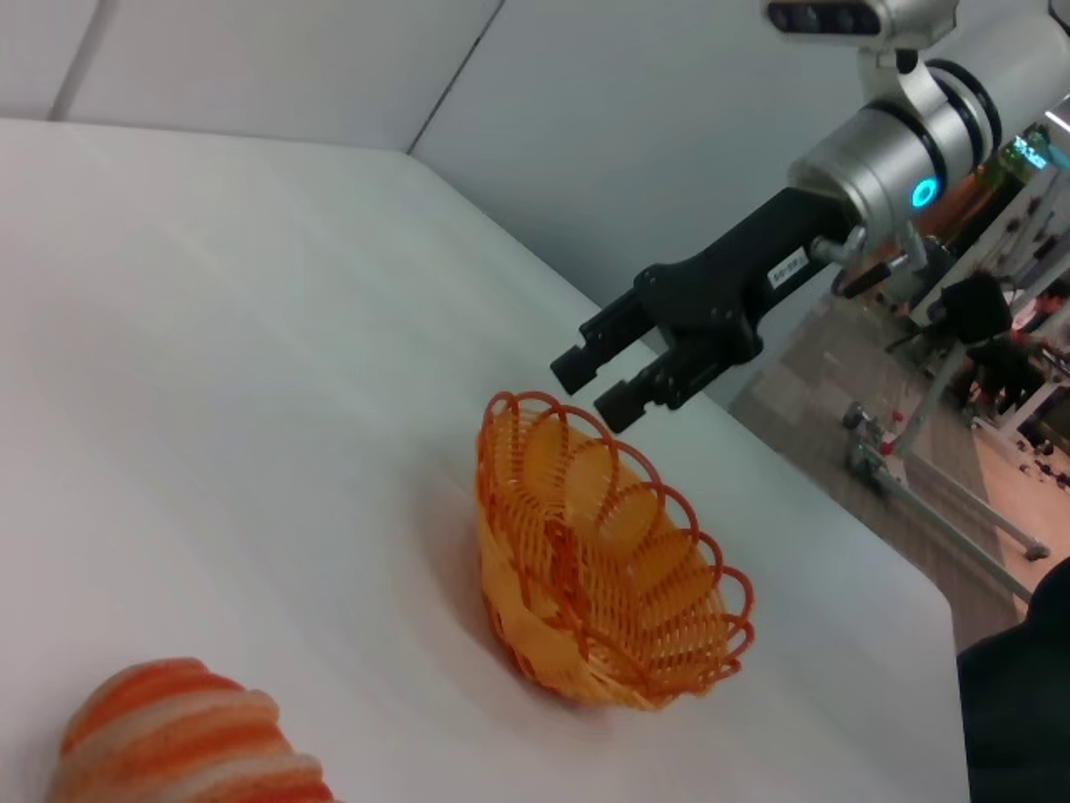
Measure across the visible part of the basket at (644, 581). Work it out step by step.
Actual size: about 12.8 cm
Edges: (481, 431), (688, 694)
Apparent size = sqrt((688 - 481)^2 + (694 - 431)^2) = 335 px
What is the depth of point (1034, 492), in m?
4.33
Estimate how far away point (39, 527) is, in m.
0.30
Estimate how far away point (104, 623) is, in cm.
28.6
